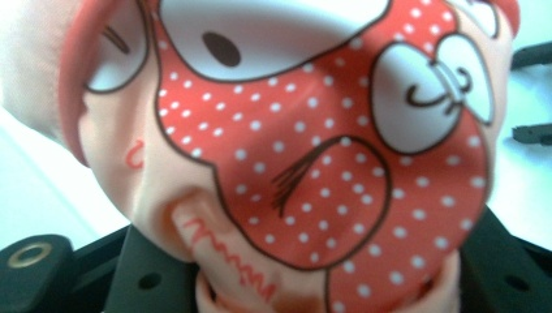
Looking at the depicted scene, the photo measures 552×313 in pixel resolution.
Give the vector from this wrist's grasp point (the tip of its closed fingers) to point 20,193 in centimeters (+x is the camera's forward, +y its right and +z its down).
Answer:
(12.2, -21.5, 3.5)

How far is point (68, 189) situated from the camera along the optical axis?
0.235 meters

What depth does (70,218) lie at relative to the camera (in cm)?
22.8

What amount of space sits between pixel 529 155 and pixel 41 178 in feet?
1.410

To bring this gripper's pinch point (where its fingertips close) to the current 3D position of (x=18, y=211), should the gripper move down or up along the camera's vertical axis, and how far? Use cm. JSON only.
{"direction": "down", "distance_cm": 4.9}

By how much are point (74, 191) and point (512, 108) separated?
405 millimetres

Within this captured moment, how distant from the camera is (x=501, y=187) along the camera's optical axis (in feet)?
0.814

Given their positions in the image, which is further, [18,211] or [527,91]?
[527,91]

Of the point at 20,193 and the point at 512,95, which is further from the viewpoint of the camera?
the point at 512,95

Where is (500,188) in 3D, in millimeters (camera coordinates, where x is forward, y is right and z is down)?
(248, 198, 28)

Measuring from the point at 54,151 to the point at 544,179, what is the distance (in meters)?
0.432

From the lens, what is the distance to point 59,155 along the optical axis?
0.794ft

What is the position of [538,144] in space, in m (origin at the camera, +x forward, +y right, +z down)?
(0.260, 0.243, -0.012)

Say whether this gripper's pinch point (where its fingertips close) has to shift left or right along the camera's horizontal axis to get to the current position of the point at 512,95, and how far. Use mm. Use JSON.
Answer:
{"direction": "right", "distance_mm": 226}

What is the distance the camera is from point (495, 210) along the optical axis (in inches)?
9.56

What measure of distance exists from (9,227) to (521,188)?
42.8 cm

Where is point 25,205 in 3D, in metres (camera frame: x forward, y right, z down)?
(0.227, -0.203, 0.039)

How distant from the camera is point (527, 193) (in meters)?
0.247

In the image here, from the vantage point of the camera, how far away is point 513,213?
0.242m

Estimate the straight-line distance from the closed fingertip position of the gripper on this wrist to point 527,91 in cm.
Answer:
30.0

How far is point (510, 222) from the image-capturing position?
24.0 cm

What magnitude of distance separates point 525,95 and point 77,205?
1.383 ft

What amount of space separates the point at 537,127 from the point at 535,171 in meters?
0.047

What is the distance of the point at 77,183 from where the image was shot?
237 mm
